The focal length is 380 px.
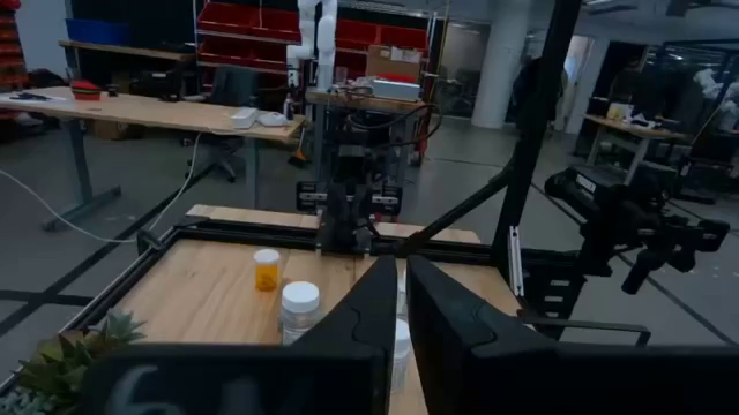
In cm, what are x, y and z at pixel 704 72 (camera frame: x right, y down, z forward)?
(385.5, -161.6, 428.6)

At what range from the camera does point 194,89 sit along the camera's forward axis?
364.0cm

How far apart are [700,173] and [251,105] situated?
5.003 metres

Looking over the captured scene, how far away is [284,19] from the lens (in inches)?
161.83

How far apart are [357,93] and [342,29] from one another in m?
2.249

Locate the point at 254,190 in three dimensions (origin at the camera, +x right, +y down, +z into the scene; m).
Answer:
(-0.816, -0.143, 2.597)

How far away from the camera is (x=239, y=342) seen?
22.19 inches

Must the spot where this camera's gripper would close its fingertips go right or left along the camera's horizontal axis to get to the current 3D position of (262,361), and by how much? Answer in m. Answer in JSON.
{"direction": "left", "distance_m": 0.020}

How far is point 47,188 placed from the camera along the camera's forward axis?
287.2 centimetres

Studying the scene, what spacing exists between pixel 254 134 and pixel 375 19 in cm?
294.7

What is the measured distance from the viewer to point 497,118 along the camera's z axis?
5378mm

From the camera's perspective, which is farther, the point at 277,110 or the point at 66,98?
the point at 277,110

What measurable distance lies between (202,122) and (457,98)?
4.030m

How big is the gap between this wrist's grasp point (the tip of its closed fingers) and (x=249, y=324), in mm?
560

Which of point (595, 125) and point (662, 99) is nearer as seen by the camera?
point (662, 99)

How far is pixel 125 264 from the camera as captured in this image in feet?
7.051

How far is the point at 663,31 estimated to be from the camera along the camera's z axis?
4.819 m

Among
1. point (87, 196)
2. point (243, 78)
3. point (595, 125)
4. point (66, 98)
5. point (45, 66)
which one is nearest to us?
point (66, 98)

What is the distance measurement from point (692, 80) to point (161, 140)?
20.688ft

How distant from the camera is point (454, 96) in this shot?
5.283 meters

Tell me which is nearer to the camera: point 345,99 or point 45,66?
point 345,99

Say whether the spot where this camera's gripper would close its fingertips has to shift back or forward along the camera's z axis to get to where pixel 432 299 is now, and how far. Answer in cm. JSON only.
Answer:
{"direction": "back", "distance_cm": 2.9}

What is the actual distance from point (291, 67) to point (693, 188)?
4820 mm

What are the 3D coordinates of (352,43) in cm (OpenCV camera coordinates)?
(-22.1, -192.3, 425.4)

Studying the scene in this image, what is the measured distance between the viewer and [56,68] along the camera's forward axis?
385.9cm

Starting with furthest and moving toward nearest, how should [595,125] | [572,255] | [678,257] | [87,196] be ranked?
[595,125], [87,196], [572,255], [678,257]

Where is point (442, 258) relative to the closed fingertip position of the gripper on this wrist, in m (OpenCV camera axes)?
(0.154, 0.091, 0.760)
